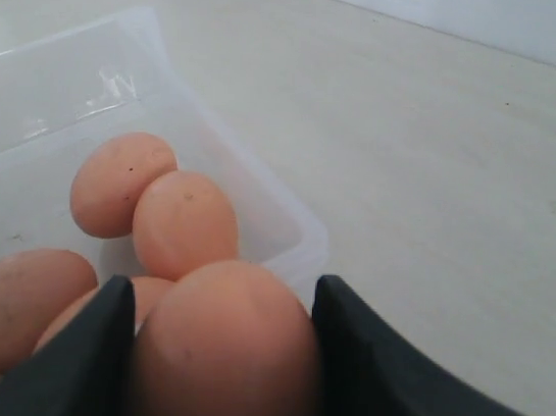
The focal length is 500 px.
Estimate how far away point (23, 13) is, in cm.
61.9
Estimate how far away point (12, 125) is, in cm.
32.6
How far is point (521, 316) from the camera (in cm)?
18.3
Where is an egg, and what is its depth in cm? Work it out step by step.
Pixel: (112, 178)
Endpoints: (84, 230), (152, 134)
Size in the image = sqrt((152 - 84)**2 + (230 - 134)**2) = 118 px
Actual size ~ 5.5 cm
Distance = focal length * actual size / size in the image = 500 * 5.5 / 118 = 23.3 cm
